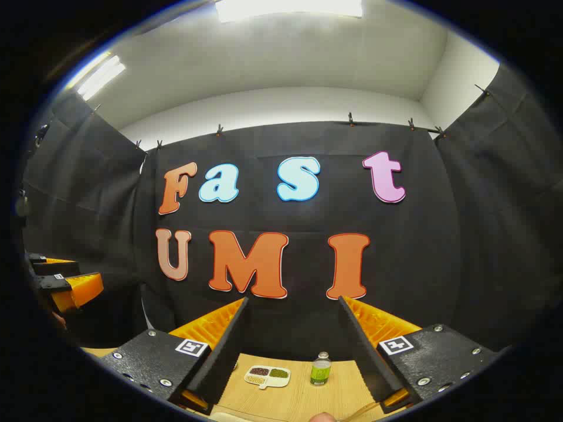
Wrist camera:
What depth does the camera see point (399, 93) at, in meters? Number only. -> 1.436
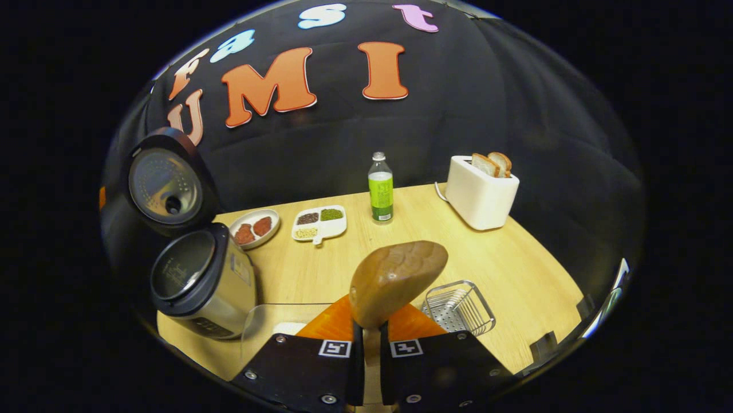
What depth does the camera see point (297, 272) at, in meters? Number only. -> 0.365
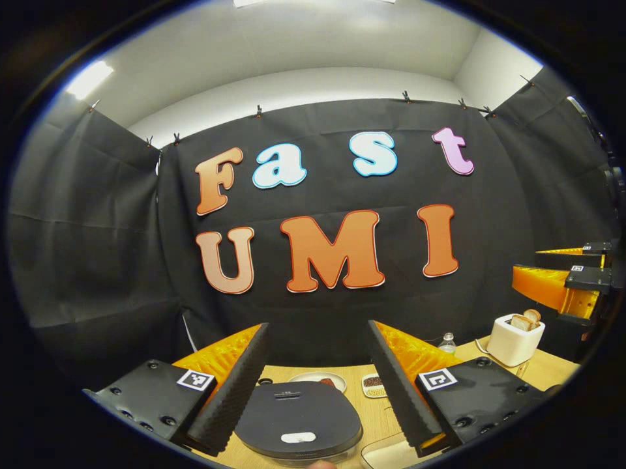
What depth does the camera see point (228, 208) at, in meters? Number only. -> 0.880
